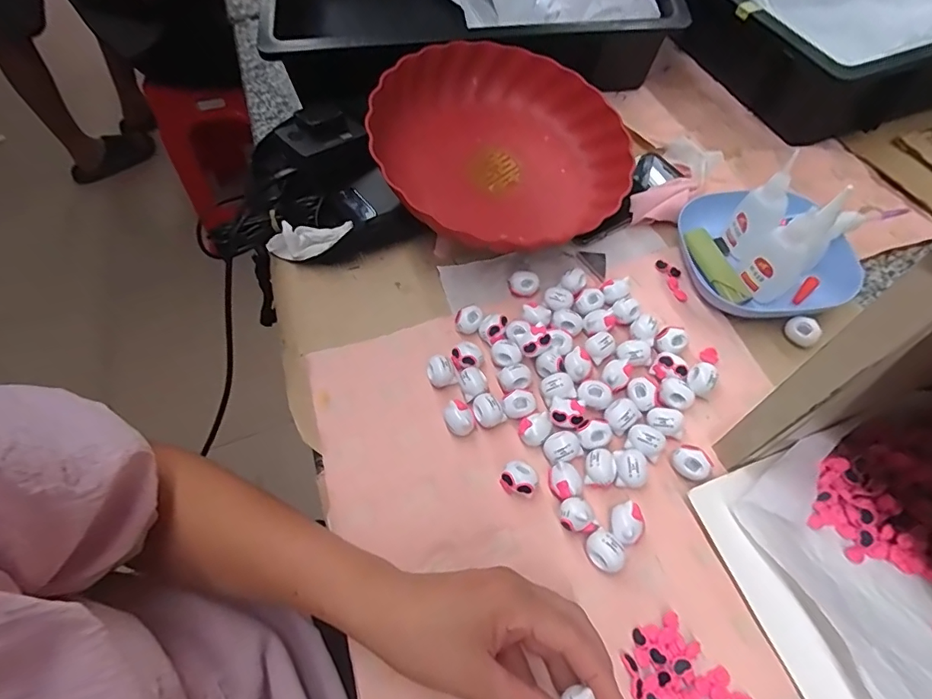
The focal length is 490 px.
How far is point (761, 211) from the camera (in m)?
0.410
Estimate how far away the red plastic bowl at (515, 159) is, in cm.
47.9
